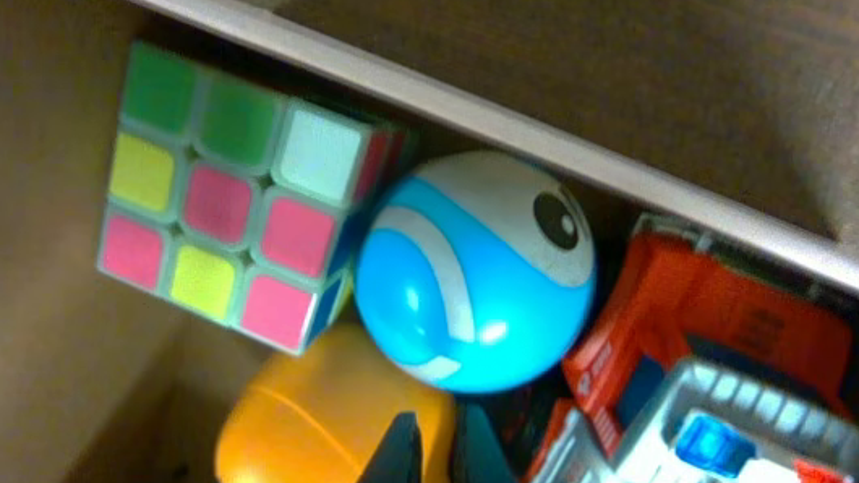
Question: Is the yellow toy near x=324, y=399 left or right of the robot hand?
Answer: For the yellow toy near x=324, y=399, it's left.

